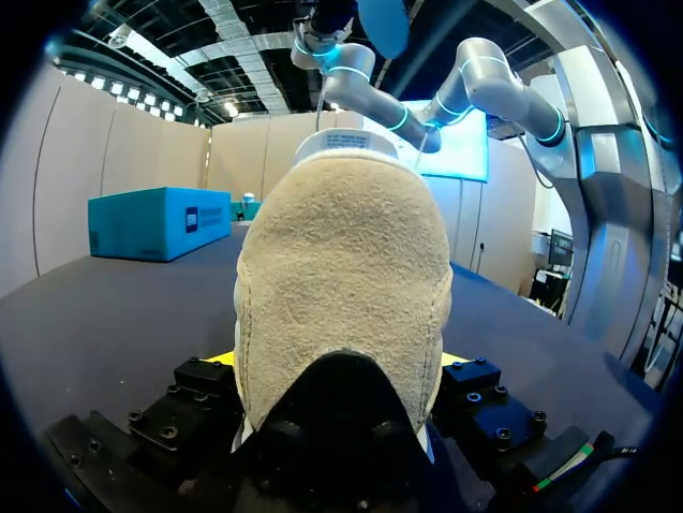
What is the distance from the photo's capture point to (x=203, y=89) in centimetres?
333.7

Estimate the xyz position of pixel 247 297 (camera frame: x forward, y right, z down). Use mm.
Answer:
(69, -31, 13)

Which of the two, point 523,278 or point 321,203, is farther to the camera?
point 523,278

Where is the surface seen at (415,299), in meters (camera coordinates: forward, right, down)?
(0.068, 0.023, 0.014)

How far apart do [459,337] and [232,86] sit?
560.6 cm

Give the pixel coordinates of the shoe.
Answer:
[352, 142]

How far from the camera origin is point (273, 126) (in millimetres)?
2144

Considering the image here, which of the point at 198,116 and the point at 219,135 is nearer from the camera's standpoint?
the point at 219,135

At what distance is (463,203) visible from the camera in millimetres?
2115

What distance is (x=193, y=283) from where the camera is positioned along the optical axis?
10.38 inches

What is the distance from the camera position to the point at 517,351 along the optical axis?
16.0cm

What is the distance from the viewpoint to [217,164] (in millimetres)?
2295

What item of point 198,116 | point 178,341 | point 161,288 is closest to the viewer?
point 178,341

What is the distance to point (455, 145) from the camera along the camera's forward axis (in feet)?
4.49

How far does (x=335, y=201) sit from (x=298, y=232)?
1.5 cm

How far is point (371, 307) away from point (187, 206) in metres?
0.48

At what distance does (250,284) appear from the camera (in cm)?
6.9

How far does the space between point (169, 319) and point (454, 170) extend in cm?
172.1
